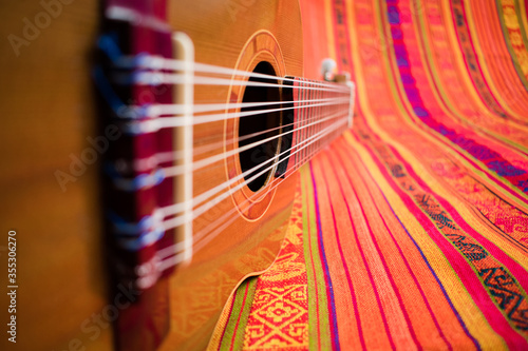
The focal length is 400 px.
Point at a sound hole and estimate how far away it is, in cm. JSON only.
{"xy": [260, 130], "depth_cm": 21.7}
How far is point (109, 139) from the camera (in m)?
0.109
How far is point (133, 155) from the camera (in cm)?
10.6
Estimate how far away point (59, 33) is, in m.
0.103
